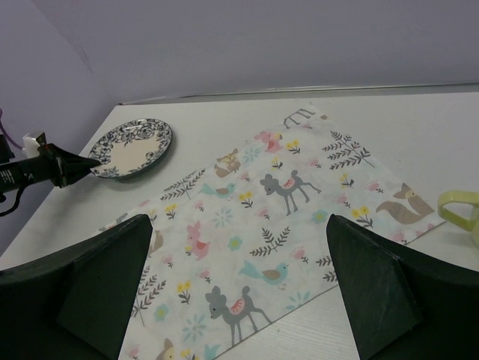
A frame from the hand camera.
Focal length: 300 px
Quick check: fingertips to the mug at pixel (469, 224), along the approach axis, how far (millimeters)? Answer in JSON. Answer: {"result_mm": 111}
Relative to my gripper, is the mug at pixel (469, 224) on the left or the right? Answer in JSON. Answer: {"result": "right"}
